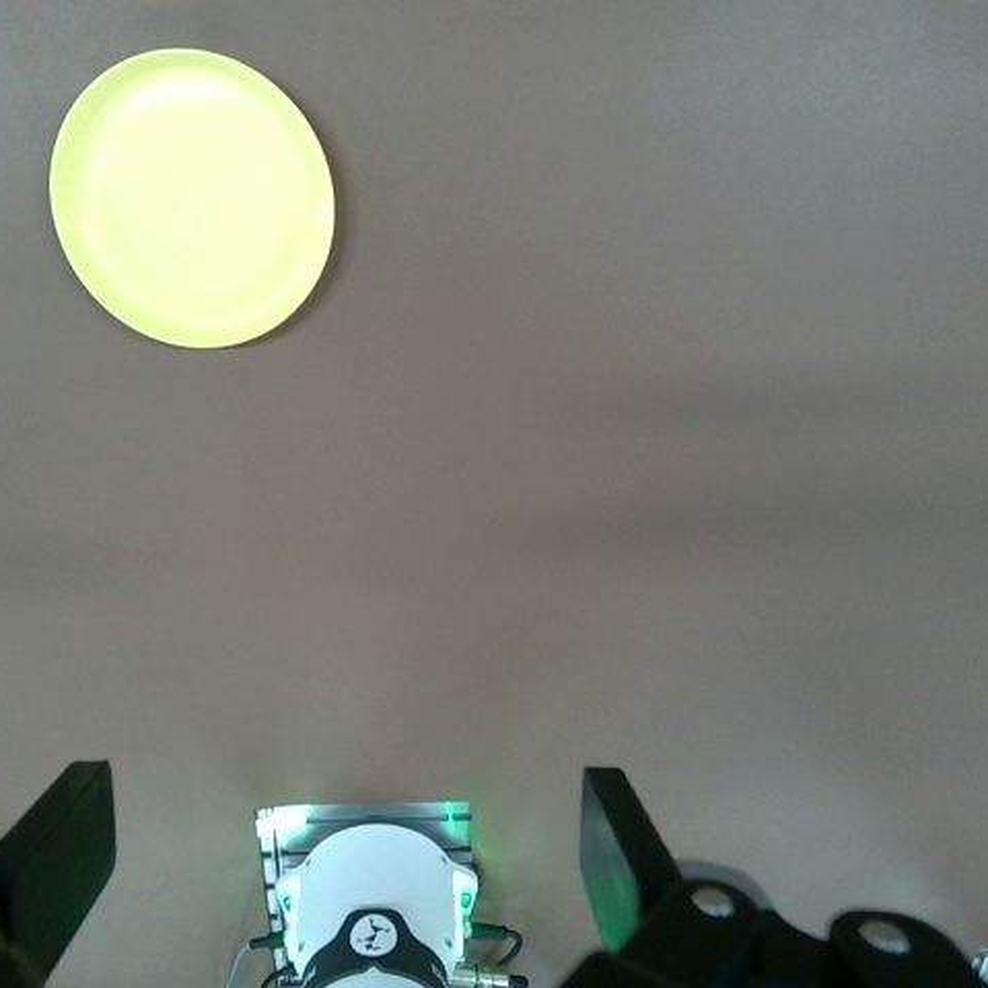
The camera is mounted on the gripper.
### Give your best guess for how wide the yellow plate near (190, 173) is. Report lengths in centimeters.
Around 18.6 centimeters across.

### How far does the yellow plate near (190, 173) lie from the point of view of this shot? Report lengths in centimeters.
Looks like 52.6 centimeters.

